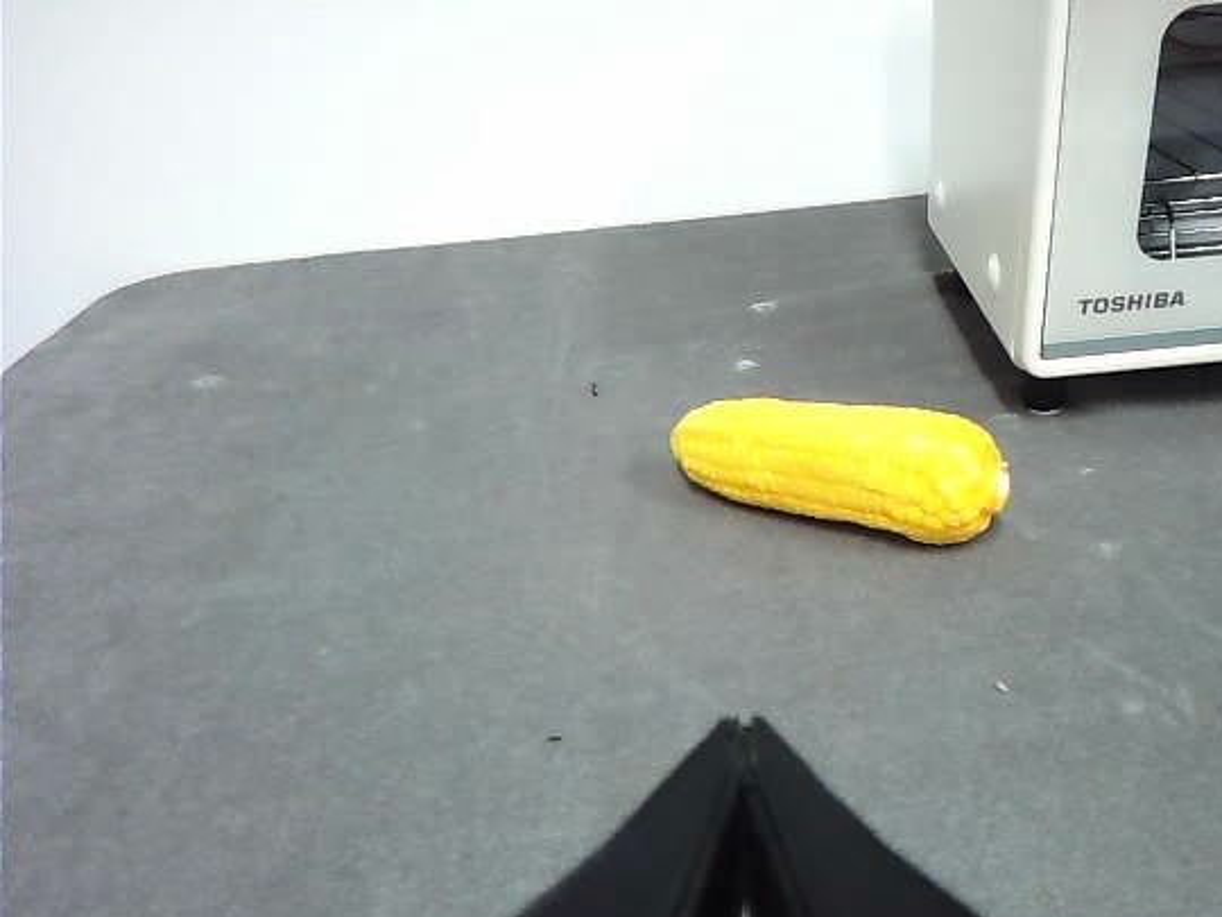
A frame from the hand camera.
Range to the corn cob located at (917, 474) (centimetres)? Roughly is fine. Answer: 34
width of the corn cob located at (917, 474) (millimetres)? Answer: 41
